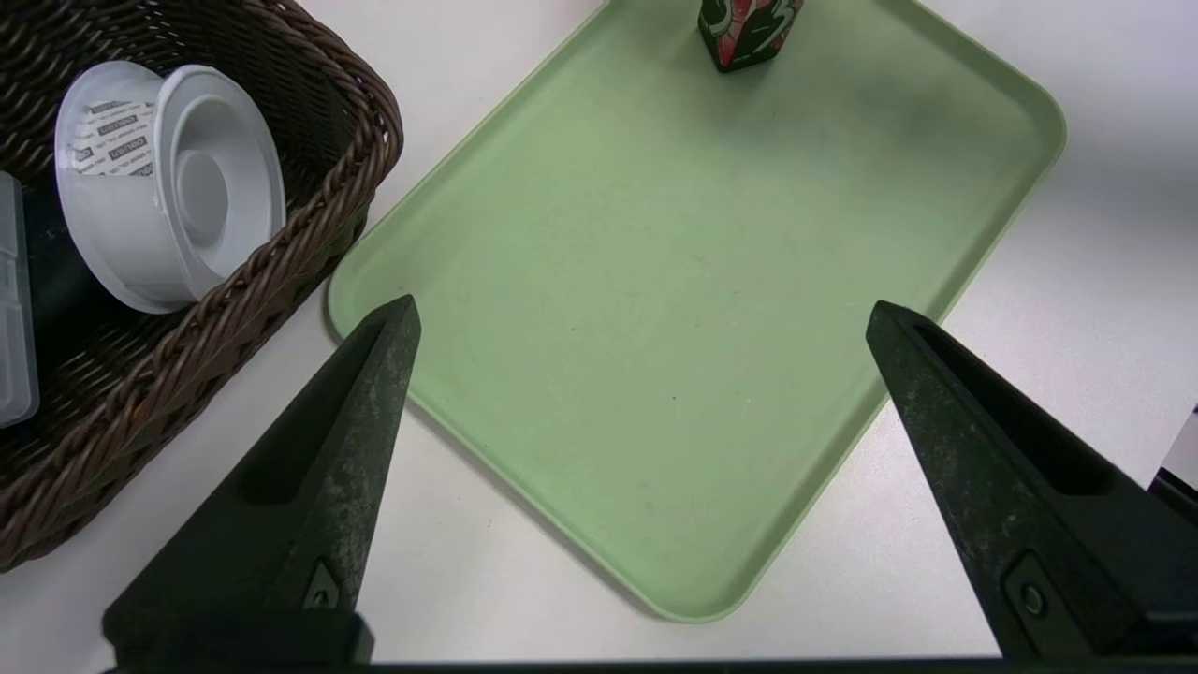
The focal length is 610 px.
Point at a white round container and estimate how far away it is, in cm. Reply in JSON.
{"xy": [168, 171], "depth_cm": 22.5}
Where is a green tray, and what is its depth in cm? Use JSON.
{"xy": [647, 249], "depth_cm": 34.1}
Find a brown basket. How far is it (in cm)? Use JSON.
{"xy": [135, 387], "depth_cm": 21.5}
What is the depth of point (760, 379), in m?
0.326
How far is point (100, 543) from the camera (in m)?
0.296
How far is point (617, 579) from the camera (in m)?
0.299
